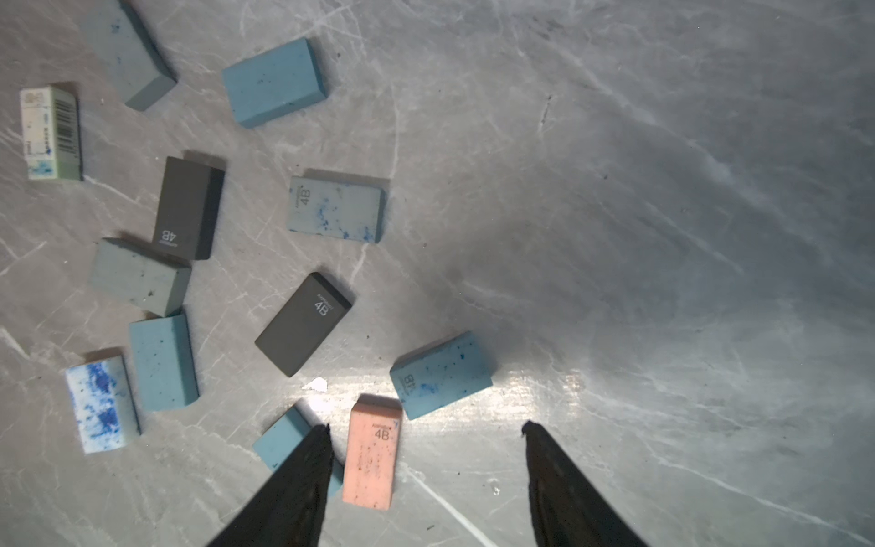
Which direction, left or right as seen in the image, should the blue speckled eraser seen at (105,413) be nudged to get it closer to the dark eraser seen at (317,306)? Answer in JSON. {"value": "right"}
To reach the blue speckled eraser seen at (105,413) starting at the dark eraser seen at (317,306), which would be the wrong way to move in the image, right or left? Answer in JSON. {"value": "right"}
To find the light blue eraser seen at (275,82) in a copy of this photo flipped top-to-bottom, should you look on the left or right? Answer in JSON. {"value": "left"}
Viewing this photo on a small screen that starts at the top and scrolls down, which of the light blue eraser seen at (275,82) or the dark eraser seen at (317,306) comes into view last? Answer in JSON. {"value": "the dark eraser"}
